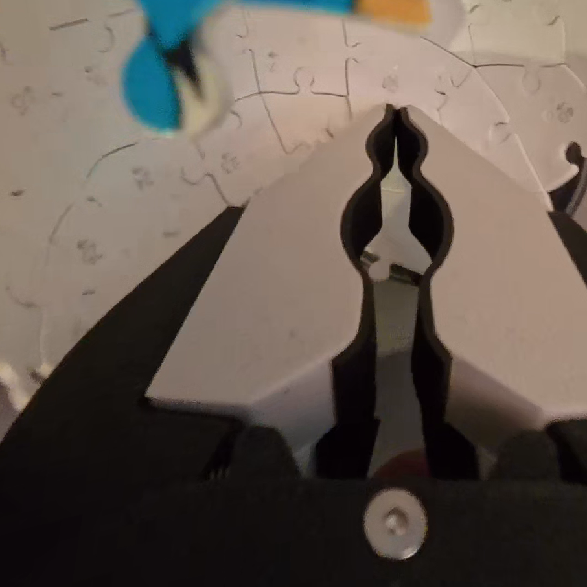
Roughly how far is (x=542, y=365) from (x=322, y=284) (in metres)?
0.03

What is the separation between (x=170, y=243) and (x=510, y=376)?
0.07 meters

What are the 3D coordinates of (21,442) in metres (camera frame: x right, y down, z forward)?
(-0.030, 0.015, 0.072)

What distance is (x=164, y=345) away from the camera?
0.258ft

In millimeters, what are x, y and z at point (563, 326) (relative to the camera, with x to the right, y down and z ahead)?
(38, 5, 71)

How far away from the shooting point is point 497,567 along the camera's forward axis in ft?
0.17

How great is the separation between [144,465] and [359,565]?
0.087 feet

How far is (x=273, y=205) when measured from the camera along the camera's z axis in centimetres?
9.7

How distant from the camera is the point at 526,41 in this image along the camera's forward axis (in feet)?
0.35

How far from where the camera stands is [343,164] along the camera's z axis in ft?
0.34

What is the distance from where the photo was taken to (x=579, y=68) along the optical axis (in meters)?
0.10

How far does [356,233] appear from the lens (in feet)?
0.34

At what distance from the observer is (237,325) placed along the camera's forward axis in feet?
0.26

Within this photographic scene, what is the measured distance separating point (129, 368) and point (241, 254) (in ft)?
0.08

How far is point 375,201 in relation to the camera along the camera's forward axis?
0.10 metres

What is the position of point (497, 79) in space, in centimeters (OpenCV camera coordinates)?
(5.2, -5.4, 11.8)
